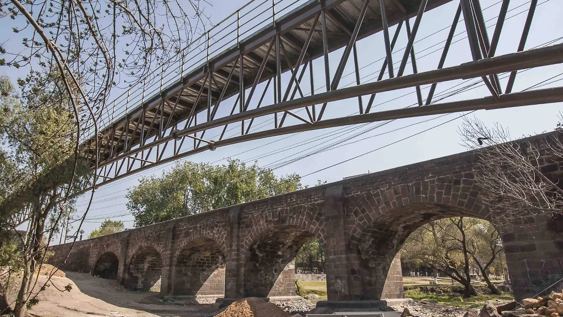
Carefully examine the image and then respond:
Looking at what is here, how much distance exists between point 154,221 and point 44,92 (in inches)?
1355

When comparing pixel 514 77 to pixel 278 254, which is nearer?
pixel 514 77

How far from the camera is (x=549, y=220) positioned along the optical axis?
26.8 feet

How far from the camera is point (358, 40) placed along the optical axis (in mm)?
5844

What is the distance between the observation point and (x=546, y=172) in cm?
844

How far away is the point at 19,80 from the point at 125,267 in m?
21.8

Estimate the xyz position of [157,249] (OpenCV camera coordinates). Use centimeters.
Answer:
(-683, 501, 2036)

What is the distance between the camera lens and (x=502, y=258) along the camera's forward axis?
84.6 ft

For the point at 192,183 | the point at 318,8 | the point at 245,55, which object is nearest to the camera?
the point at 318,8

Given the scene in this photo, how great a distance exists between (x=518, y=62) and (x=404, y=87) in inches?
42.4

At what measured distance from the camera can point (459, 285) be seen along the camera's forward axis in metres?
27.5

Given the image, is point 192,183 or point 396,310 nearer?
point 396,310

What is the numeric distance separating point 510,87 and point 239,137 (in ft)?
13.6

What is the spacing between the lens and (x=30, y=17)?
8.07ft

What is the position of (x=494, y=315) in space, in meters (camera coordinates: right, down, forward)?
(3.19, 2.36, 5.62)

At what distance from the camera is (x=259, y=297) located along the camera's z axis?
14639 mm

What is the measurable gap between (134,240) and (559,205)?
2104 centimetres

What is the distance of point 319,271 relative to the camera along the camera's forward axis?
147 feet

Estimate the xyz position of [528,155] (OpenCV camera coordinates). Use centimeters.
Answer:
(560, -6, 863)

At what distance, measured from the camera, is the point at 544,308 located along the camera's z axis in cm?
380

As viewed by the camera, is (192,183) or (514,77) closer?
(514,77)

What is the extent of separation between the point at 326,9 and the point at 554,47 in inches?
119

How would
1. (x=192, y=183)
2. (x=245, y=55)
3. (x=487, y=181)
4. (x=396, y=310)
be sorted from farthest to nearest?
(x=192, y=183)
(x=396, y=310)
(x=487, y=181)
(x=245, y=55)
